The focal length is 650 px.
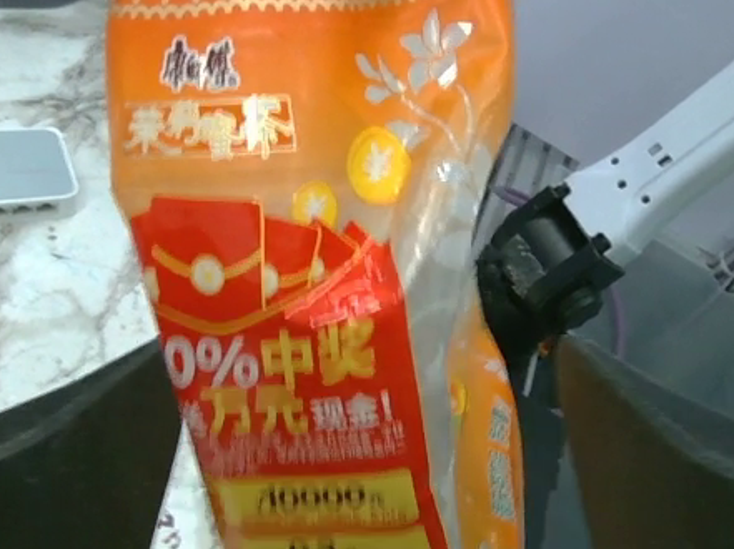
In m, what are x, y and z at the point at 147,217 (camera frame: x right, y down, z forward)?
(-0.029, -0.008, 0.089)

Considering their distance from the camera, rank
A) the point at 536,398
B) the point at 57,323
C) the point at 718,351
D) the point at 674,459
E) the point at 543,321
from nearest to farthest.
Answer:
the point at 674,459 → the point at 57,323 → the point at 543,321 → the point at 536,398 → the point at 718,351

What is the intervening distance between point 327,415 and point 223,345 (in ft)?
0.056

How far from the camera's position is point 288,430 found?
0.302ft

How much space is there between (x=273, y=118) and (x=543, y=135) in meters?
0.712

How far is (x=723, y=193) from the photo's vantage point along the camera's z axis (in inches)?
27.50

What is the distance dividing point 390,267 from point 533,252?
1.236 ft

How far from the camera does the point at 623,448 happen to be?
104mm

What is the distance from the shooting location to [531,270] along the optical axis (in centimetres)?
44.6

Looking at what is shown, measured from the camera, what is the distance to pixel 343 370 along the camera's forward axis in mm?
87

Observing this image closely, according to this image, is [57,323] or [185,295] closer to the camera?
[185,295]

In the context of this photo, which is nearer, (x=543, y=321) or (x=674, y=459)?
(x=674, y=459)

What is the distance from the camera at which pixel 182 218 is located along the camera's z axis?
88 mm

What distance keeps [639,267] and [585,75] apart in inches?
8.49

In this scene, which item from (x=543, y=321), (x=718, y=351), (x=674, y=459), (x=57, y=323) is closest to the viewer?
(x=674, y=459)

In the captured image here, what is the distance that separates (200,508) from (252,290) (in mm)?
339

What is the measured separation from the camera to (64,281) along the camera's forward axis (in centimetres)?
44.1

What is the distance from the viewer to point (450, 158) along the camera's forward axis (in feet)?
0.310

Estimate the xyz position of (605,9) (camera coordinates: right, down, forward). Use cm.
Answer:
(23.8, -26.6, 63.6)

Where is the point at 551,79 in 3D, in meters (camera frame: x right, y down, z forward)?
(0.202, -0.214, 0.701)

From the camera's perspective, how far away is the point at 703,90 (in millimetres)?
400

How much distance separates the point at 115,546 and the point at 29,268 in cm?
37.5

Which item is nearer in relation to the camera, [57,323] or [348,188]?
[348,188]
